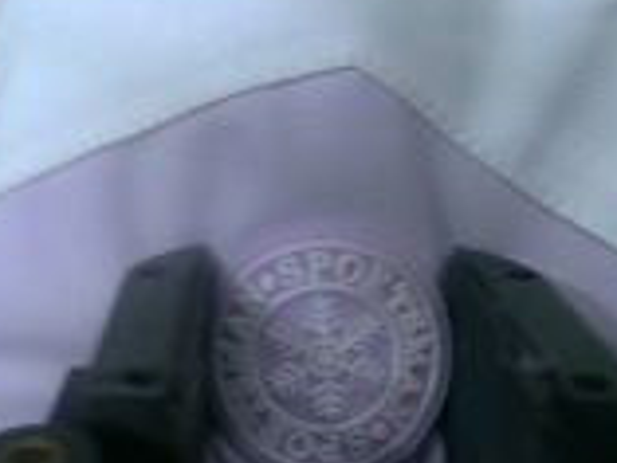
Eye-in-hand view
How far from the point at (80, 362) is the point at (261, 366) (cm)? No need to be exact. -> 2
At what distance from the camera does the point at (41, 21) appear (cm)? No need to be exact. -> 10
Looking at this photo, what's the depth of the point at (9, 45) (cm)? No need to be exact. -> 10
